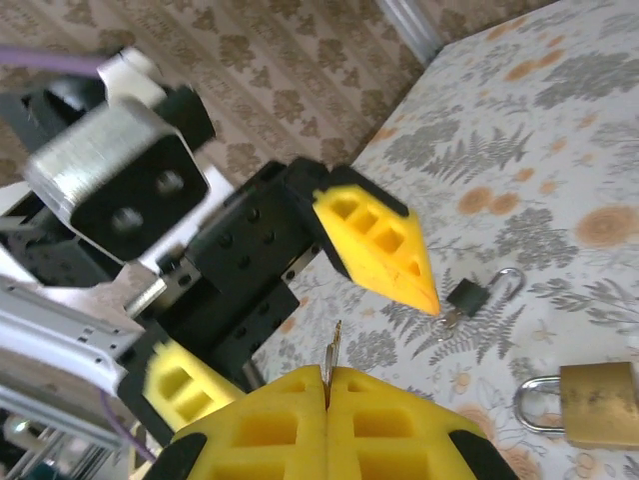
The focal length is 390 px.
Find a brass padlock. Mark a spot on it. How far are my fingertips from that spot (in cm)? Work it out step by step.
Where the fingertips would meet: pixel (327, 388), depth ≈ 9.3 cm
Brass padlock: pixel (600, 409), depth ≈ 22.0 cm
Ahead = object depth - fingertip depth = 22.0 - 9.3 = 12.7 cm
Right of the fingertips ≈ 15.7 cm
Down from the fingertips ≈ 6.1 cm
Straight-line distance = √(ahead² + right² + down²) = √(12.7² + 15.7² + 6.1²) = 21.1 cm
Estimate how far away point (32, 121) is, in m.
0.183
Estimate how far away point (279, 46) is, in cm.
75.1
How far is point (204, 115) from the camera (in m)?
0.134
